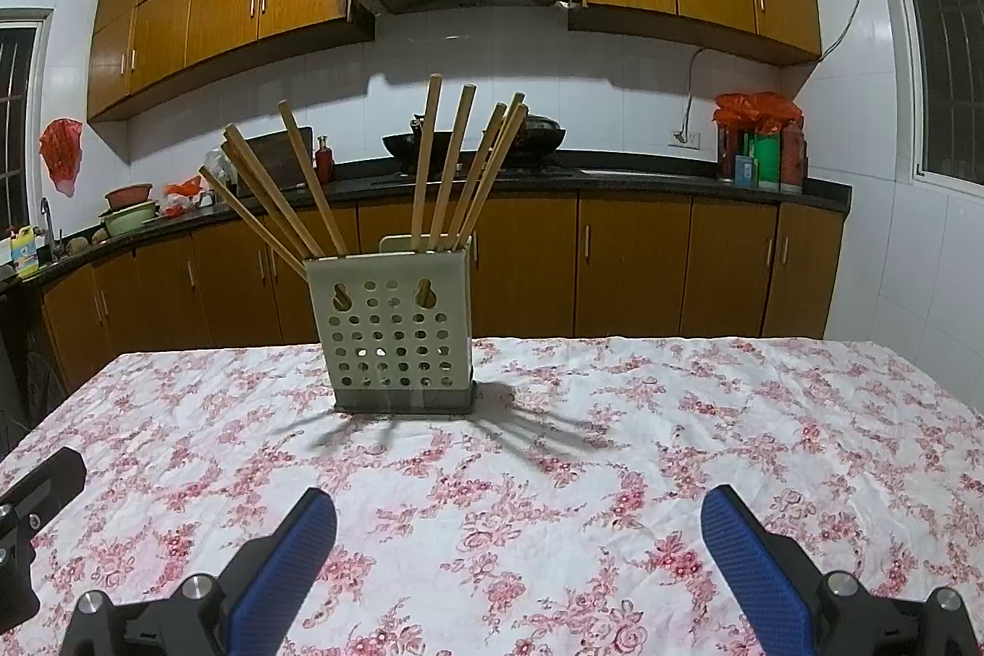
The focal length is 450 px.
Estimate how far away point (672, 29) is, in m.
1.399
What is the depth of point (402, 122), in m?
1.711
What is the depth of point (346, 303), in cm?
33.7
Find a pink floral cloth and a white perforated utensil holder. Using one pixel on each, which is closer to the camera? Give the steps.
Pink floral cloth: at (520, 633), depth ≈ 19.3 cm
White perforated utensil holder: at (392, 313), depth ≈ 33.3 cm
Depths: 19.3 < 33.3
Closer to the camera: pink floral cloth
